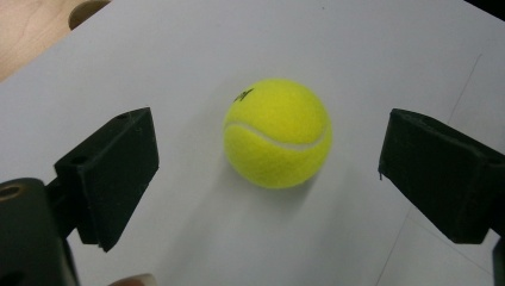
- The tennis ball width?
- Roughly 6.0cm.
